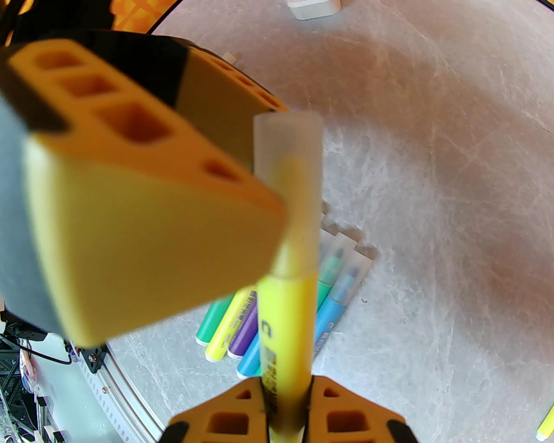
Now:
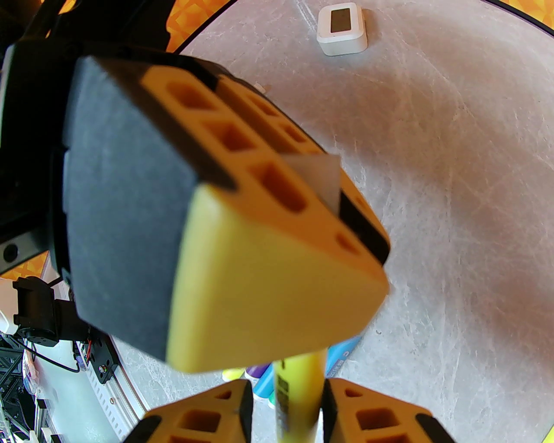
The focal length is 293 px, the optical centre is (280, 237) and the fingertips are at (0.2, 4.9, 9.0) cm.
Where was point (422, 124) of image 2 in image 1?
[401, 81]
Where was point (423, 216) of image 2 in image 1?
[406, 175]
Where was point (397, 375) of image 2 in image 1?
[387, 346]
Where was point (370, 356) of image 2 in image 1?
[357, 327]
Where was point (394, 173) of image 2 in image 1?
[372, 131]
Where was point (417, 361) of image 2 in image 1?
[408, 331]
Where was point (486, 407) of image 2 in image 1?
[485, 380]
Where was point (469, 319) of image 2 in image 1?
[462, 284]
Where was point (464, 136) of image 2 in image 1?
[446, 92]
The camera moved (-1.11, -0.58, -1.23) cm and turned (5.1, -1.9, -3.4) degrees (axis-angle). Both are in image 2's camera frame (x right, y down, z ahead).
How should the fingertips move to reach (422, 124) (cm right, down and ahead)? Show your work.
Same point in image 1: (401, 81)
Lens distortion: small
Corrected for the turn = (401, 81) rotated by (-5.1, 1.9, 3.4) degrees = (415, 118)
Parallax in x = 415 - 422 = -7 px, too small to triangulate
Depth by eye ≈ 21.7 cm
Right of the camera ≈ 12.5 cm
Down from the camera ≈ -10.0 cm
Offset = (right, down, depth) - fingertips = (12.5, -10.0, 21.7) - (0.2, 4.9, 9.0) = (12.3, -14.9, 12.7) cm
Between the fingers? no
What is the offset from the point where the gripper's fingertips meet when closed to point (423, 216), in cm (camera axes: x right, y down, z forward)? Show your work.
Same point in image 1: (406, 175)
Lens distortion: small
Corrected for the turn = (406, 175) rotated by (-5.1, 1.9, 3.4) degrees = (419, 209)
Parallax in y = 209 - 216 = -7 px, too small to triangulate
Depth by eye ≈ 20.1 cm
Right of the camera ≈ 10.9 cm
Down from the camera ≈ -1.6 cm
Offset = (right, down, depth) - fingertips = (10.9, -1.6, 20.1) - (0.2, 4.9, 9.0) = (10.7, -6.5, 11.1) cm
Between the fingers? no
